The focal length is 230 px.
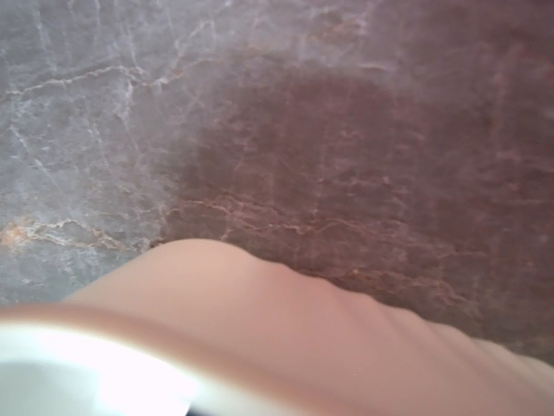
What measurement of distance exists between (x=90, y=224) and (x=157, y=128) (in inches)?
1.92

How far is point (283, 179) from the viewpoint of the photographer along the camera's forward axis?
88 mm

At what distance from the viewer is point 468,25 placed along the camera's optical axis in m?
0.079

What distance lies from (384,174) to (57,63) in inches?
5.01

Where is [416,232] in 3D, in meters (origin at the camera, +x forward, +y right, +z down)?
(0.091, 0.050, 0.008)

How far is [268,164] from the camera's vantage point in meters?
0.087

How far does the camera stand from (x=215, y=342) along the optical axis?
6.2 centimetres

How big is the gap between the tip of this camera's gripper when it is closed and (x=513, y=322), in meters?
0.098

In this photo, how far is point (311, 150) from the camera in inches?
3.37

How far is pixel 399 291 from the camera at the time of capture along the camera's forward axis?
0.096 meters

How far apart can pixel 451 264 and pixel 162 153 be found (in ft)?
0.376

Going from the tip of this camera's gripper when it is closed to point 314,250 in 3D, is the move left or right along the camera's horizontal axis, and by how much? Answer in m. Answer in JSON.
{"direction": "right", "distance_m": 0.024}

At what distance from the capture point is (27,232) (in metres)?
0.091

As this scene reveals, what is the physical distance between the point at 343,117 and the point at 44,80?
0.374 ft

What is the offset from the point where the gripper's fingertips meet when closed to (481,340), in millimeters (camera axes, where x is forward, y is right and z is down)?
(4, 88, -2)

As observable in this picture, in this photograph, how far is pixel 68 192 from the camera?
0.290 ft

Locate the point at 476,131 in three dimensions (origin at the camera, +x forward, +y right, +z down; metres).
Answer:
(0.085, 0.065, -0.024)

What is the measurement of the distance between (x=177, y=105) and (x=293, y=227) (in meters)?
0.061

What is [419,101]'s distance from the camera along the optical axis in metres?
0.083

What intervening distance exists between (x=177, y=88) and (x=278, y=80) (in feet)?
0.120

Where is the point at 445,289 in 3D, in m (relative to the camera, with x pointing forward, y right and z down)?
(0.095, 0.062, 0.028)
